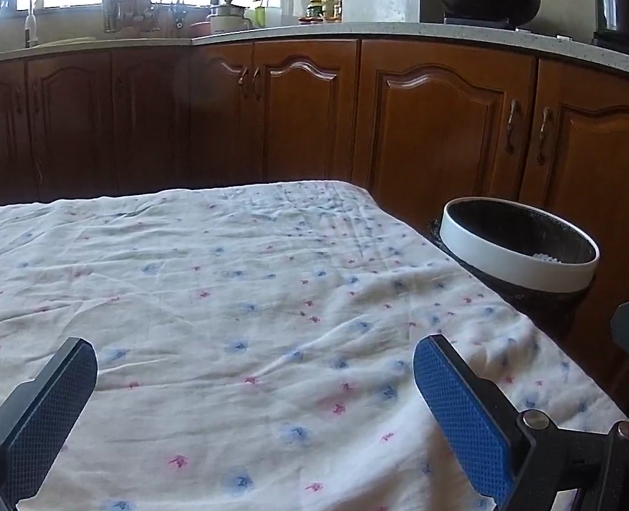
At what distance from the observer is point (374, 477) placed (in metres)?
0.153

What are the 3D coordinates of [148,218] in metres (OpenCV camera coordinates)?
(-0.187, -0.041, 0.407)

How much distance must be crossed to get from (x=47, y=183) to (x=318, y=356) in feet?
4.671

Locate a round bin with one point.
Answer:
(522,252)

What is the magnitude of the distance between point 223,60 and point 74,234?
3.785 feet

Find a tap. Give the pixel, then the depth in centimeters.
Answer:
(26, 15), 114.4 centimeters

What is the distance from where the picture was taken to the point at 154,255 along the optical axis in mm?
336

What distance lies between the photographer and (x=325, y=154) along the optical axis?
106.6cm

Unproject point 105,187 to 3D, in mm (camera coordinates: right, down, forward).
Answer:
(-838, -267, 1375)

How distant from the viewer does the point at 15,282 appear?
0.854 feet

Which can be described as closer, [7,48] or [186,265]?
[186,265]

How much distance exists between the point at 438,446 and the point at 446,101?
0.764 m

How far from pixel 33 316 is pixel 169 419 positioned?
0.145 m

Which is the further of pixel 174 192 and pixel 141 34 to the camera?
pixel 141 34

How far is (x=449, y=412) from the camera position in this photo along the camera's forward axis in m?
0.092

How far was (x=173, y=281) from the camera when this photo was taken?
30.2 cm

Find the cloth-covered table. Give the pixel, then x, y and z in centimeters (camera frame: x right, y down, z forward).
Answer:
[188,301], at (-9.4, 3.6, 27.9)

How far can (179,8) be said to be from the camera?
1.562 meters

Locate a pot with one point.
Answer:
(628, 12)

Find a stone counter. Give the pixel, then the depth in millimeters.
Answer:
(312, 29), 934 millimeters

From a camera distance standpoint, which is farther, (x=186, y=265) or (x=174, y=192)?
(x=174, y=192)

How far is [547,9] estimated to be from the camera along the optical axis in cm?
89.5
